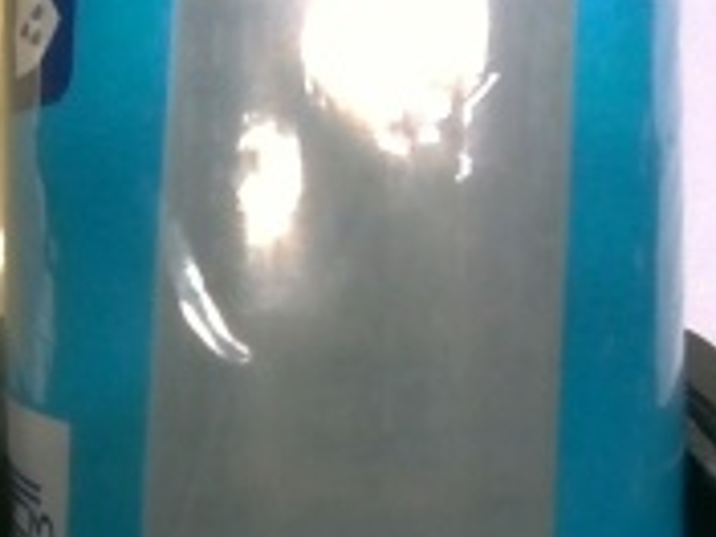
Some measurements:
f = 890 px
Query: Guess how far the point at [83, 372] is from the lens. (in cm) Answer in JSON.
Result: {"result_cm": 6.5}
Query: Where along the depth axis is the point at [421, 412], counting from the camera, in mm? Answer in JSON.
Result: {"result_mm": 65}
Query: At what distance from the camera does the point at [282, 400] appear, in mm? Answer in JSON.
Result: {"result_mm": 64}
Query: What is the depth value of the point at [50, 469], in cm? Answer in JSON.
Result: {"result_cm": 6.6}
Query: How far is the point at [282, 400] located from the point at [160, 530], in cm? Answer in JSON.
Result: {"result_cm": 1.3}
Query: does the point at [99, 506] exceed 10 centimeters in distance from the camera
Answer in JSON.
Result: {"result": false}
